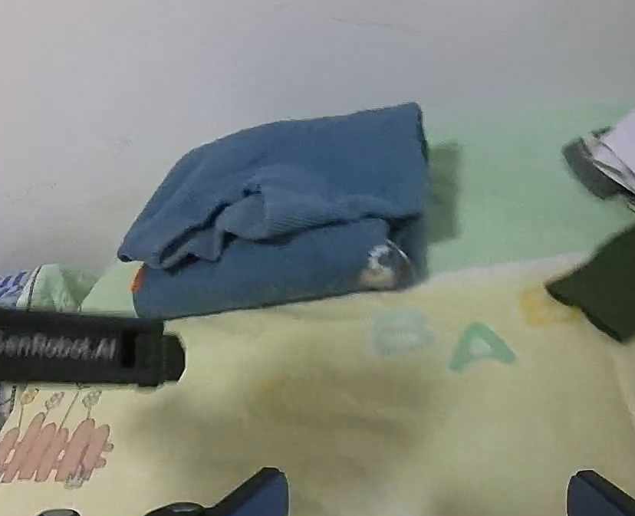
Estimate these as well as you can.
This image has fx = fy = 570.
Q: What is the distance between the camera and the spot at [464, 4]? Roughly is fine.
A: About 18 in.
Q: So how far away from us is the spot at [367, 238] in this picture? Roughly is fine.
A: About 14 in.
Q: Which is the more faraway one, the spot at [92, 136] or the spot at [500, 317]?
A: The spot at [92, 136].
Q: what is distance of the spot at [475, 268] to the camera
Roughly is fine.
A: About 14 in.
